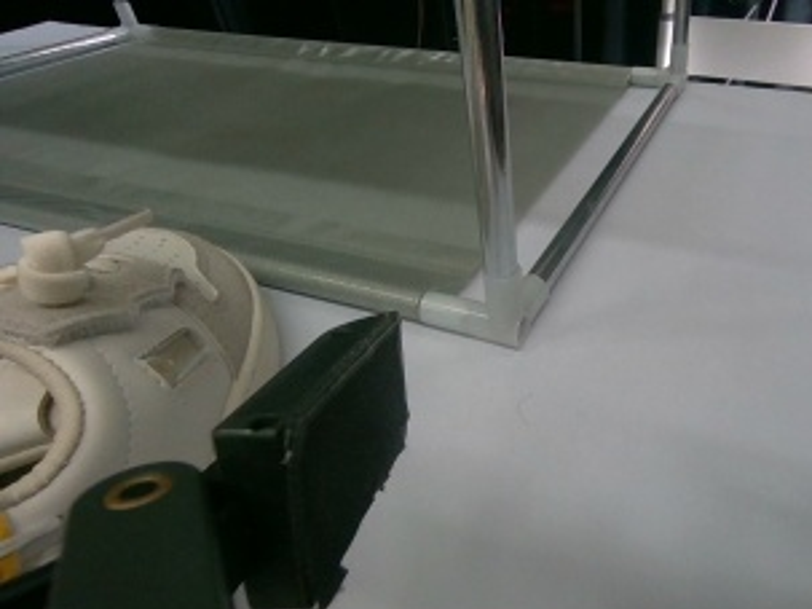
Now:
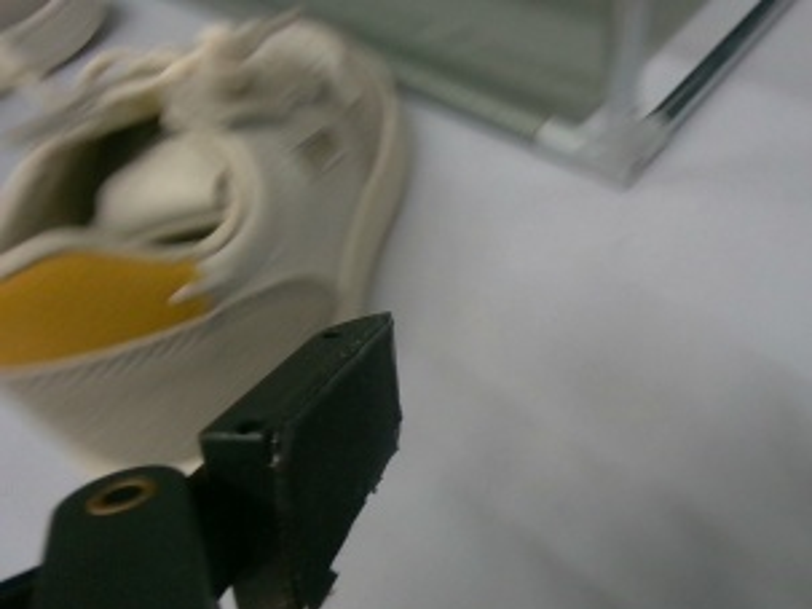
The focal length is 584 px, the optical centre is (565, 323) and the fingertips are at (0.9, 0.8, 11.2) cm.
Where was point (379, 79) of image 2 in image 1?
[247, 272]
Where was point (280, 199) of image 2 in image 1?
[125, 416]
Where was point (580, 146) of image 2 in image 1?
[465, 312]
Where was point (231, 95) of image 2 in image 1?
[63, 304]
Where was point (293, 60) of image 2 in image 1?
[140, 264]
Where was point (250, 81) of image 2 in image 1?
[88, 288]
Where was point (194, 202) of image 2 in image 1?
[12, 434]
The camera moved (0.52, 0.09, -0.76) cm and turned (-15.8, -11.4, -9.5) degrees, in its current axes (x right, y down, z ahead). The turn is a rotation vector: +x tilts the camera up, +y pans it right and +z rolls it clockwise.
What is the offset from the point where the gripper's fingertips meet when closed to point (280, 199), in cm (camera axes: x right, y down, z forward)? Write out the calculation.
Same point in image 1: (125, 416)
Lens distortion: small
Corrected for the turn = (125, 416) rotated by (15.8, 11.4, 9.5) degrees = (286, 195)
Disparity in x = 286 - 280 = 6 px, too small to triangulate
Depth ~ 12.3 cm
Right of the camera = (x - centre x) * depth / focal length = (280 - 565) * 12.3 / 584 = -6.0 cm
Down from the camera = (y - centre y) * depth / focal length = (199 - 323) * 12.3 / 584 = -2.6 cm
Offset = (right, down, depth) - fingertips = (-6.0, -2.6, 12.3) - (0.9, 0.8, 11.2) = (-6.9, -3.4, 1.1) cm
Would closing now pinch that exact spot? no
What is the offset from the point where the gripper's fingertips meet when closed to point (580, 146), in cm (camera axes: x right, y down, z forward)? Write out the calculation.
Same point in image 1: (465, 312)
Lens distortion: small, but the point shifts too little to triangulate reliably
Depth ~ 18.9 cm
Right of the camera = (x - centre x) * depth / focal length = (580 - 565) * 18.9 / 584 = 0.5 cm
Down from the camera = (y - centre y) * depth / focal length = (146 - 323) * 18.9 / 584 = -5.7 cm
Offset = (right, down, depth) - fingertips = (0.5, -5.7, 18.9) - (0.9, 0.8, 11.2) = (-0.4, -6.5, 7.7) cm
Would closing now pinch that exact spot? no
